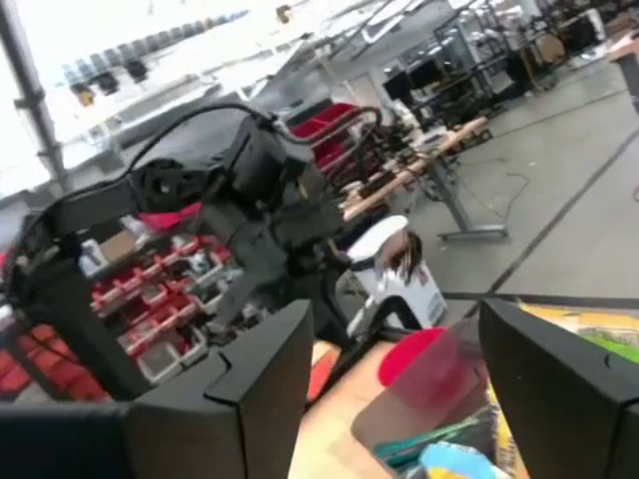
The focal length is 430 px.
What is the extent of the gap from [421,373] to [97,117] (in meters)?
4.976

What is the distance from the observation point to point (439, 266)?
311.0cm

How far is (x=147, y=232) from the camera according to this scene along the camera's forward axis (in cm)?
226.8

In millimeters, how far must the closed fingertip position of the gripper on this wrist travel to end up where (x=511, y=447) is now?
280

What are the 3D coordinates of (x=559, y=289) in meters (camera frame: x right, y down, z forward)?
(1.187, 0.246, 2.024)

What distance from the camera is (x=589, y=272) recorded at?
6.578ft

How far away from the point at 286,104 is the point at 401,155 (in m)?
2.742

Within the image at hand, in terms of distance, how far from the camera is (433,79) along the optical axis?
17.314ft

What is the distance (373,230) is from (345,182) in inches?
29.30

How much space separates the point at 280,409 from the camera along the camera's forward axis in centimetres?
7.7

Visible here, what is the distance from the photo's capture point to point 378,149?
3282mm

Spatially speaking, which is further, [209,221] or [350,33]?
[350,33]

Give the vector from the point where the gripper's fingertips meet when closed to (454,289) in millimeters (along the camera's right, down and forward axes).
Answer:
(841, 297, 2560)

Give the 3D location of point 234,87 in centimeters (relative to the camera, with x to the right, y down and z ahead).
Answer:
(-96.5, -176.5, 507.6)

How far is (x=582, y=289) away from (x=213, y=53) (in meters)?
4.513

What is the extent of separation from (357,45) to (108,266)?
168.77 inches

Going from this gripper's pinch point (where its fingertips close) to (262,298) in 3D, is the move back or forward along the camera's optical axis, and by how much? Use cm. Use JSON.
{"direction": "forward", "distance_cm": 26.5}

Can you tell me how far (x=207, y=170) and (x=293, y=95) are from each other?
5.203 metres

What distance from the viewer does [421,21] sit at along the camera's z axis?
5285mm

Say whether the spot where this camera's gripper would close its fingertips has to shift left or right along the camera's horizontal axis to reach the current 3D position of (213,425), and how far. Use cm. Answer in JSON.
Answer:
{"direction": "left", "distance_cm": 3.2}

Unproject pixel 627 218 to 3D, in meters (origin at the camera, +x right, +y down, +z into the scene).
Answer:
(1.674, -0.113, 2.192)

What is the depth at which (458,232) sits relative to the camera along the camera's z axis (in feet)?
10.995

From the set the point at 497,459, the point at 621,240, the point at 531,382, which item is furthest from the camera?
the point at 621,240

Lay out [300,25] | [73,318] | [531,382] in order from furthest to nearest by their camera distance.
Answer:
1. [300,25]
2. [73,318]
3. [531,382]

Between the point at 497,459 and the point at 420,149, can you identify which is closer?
the point at 497,459

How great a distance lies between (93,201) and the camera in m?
0.477

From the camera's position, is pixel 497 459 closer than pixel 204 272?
Yes
